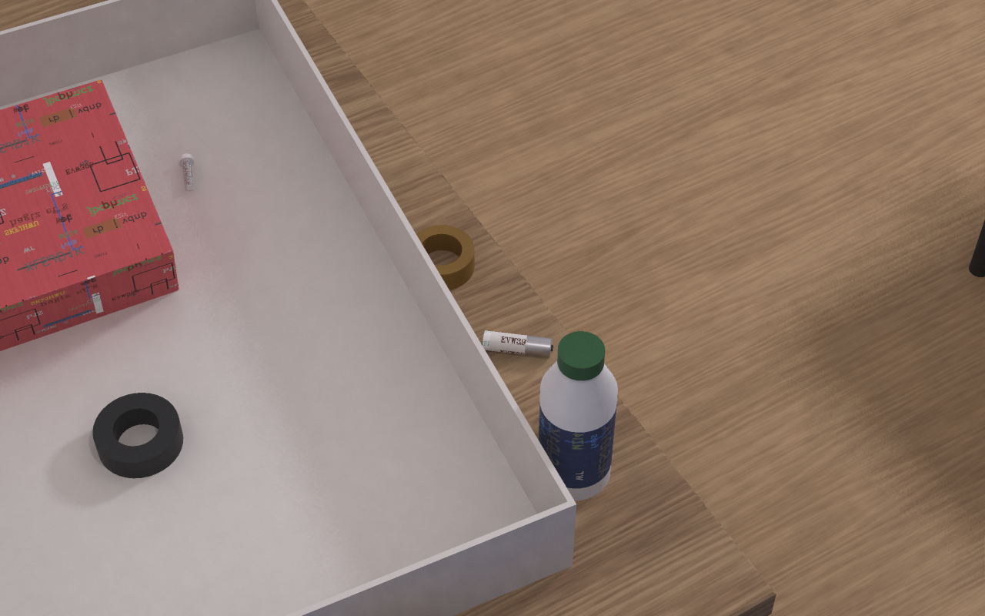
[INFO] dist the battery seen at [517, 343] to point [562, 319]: 0.99 metres
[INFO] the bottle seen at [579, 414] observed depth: 1.06 metres
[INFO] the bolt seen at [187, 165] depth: 1.32 metres
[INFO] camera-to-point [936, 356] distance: 2.15 metres
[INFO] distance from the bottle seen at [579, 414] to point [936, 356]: 1.21 metres
